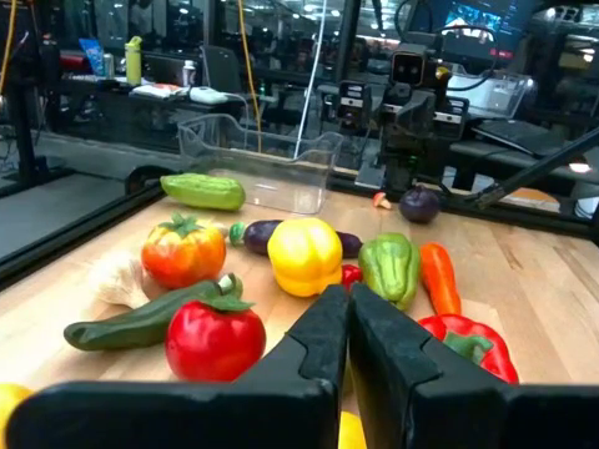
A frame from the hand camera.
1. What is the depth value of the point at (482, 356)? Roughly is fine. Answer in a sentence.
The depth of the point at (482, 356) is 0.26 metres.
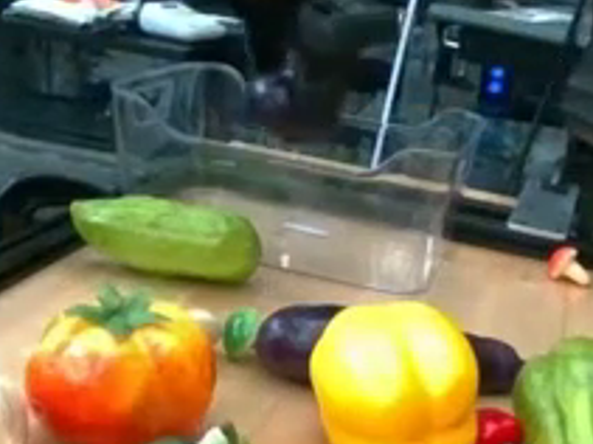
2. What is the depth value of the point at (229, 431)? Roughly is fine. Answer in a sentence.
The depth of the point at (229, 431) is 0.40 metres.
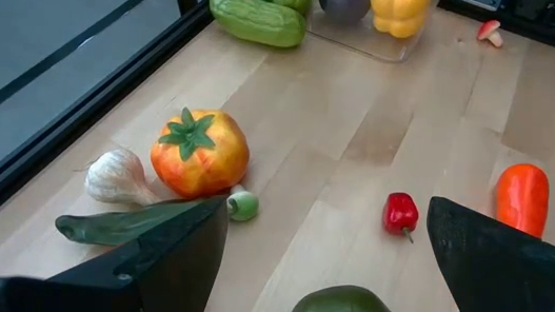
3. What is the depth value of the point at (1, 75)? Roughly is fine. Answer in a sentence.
The depth of the point at (1, 75) is 1.61 metres.
